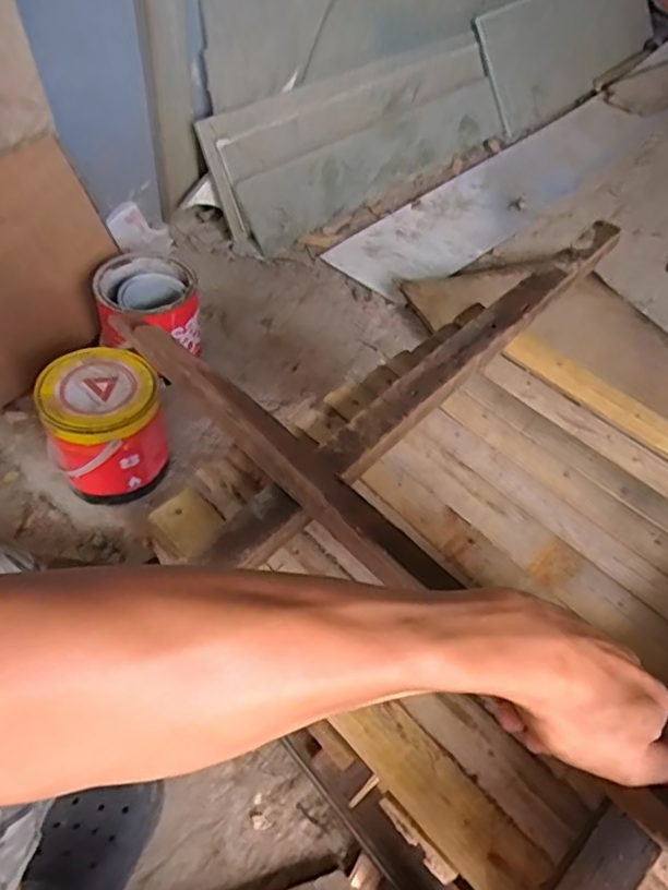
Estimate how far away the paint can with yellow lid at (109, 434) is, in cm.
87.0
